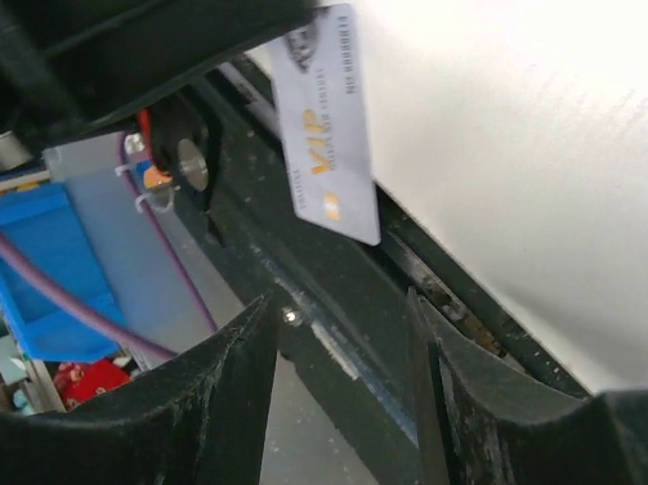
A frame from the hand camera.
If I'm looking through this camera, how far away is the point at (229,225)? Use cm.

29 cm

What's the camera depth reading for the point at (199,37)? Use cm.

16 cm

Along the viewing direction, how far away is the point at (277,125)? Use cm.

24 cm

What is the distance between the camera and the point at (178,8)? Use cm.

15 cm

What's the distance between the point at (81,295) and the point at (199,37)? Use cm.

58 cm

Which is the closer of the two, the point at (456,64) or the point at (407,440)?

the point at (456,64)

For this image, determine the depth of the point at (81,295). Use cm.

66 cm

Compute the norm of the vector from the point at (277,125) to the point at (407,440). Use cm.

16 cm

